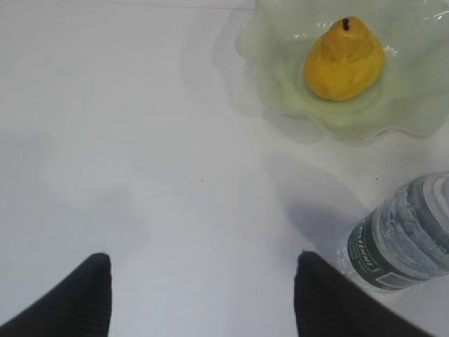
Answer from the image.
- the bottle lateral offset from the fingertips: Right by 12 cm.
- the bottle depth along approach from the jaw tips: 11 cm.
